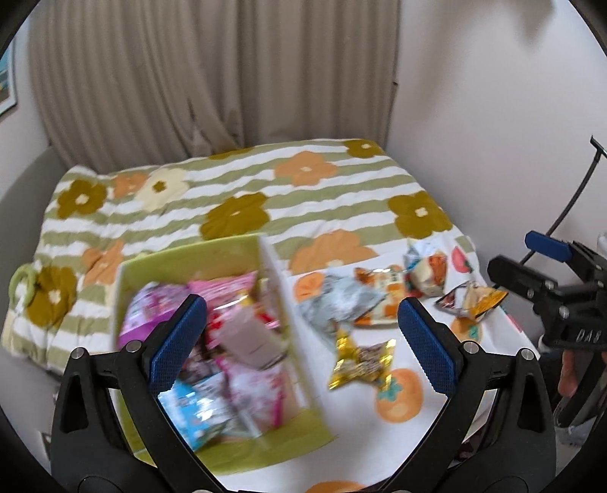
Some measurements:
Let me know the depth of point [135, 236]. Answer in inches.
Depth: 33.3 inches.
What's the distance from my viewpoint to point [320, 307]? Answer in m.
0.390 metres from the camera.
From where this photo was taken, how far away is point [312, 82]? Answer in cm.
Somewhere near 116.4 centimetres.
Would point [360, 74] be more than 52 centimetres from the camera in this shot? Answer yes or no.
yes
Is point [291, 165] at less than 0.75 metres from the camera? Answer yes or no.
no
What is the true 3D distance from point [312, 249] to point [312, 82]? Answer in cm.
Looks like 100.1 centimetres.
